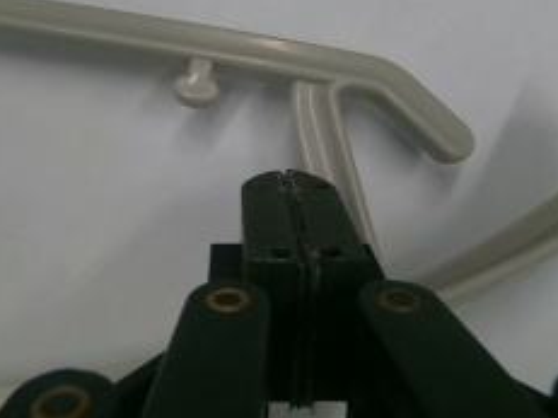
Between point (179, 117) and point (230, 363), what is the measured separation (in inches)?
2.31

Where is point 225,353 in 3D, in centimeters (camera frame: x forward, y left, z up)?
(6.1, 0.6, -1.7)

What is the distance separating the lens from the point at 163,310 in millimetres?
103

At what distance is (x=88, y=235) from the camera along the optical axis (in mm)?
108

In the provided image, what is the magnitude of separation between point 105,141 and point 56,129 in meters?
0.011

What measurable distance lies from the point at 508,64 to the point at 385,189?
5.7 centimetres

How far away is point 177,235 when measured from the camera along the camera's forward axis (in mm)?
97

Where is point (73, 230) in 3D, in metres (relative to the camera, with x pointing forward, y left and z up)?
(0.108, 0.044, -0.005)

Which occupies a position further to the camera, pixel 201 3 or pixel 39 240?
pixel 201 3

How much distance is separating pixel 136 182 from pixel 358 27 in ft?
0.221

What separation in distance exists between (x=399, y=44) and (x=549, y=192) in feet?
0.160

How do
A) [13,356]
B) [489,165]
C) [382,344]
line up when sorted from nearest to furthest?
[382,344] → [13,356] → [489,165]

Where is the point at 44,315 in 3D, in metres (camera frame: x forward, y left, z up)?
(0.102, 0.047, -0.022)

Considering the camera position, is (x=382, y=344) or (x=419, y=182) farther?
(x=419, y=182)

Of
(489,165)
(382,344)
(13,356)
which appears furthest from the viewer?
(489,165)

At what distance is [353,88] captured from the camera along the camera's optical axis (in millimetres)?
103

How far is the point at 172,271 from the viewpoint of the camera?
10.5 cm

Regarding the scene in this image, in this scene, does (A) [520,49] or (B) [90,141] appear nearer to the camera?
(B) [90,141]

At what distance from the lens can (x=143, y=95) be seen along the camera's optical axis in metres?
0.103

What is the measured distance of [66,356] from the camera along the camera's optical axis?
9.9 cm

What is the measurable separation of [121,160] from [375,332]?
72mm

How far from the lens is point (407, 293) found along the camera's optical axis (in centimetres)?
7.3

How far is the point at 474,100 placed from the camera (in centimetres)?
12.9
